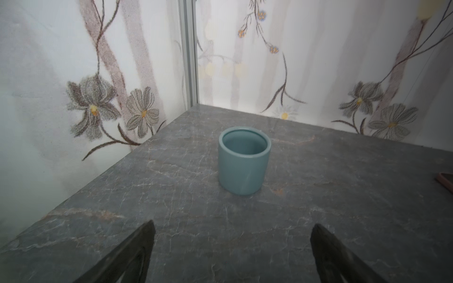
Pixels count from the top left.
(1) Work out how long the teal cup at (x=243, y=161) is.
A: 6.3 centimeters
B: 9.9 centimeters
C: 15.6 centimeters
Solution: B
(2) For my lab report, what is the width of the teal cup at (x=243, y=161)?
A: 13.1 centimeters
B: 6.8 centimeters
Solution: B
